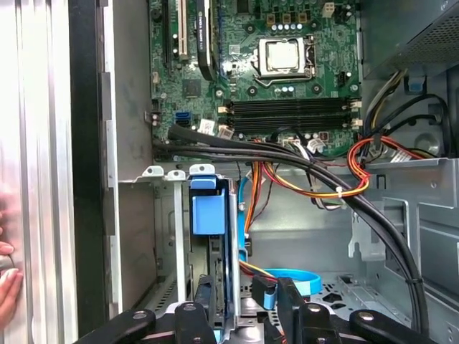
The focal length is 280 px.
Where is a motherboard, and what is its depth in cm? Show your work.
Location: (244, 69)
Opposite edges: (151, 78), (358, 78)
Apparent size = 358 - 151 = 207 px
Physical size ≈ 24.5 cm
Distance = focal length * physical size / apparent size = 280 * 24.5 / 207 = 33.1 cm
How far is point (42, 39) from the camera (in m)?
0.364
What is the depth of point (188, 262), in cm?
19.9
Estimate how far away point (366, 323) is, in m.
0.100
